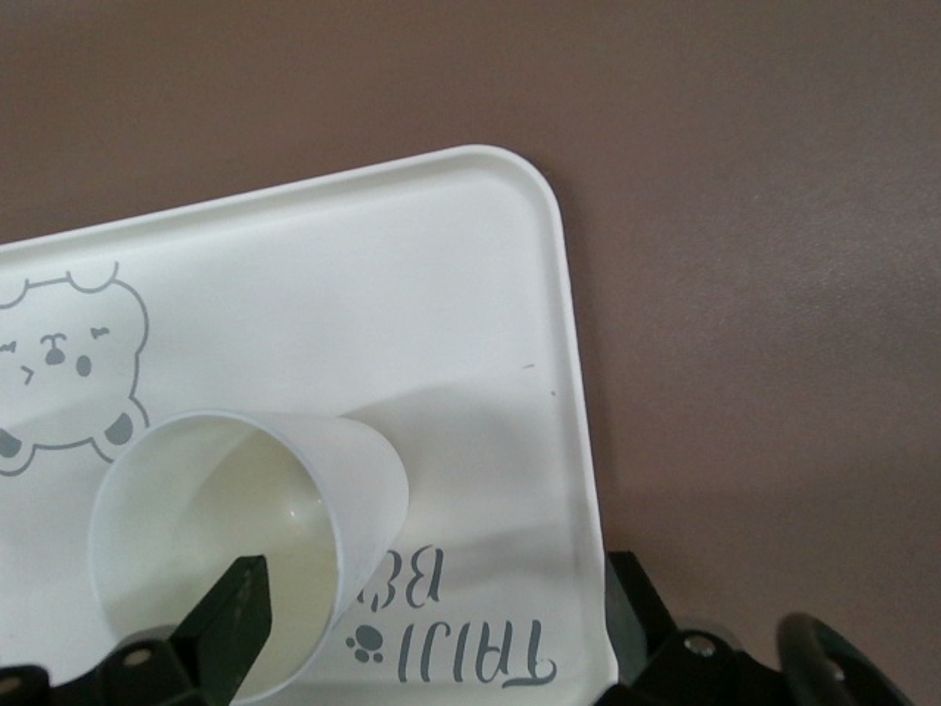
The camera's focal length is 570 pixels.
Would a gripper starting at the left edge of the image have less or more risk of hitting the cup than one at the right edge? more
Which edge of the cup, right or left as the camera sees it, should a person grab to hold it at the end nearest the gripper? right
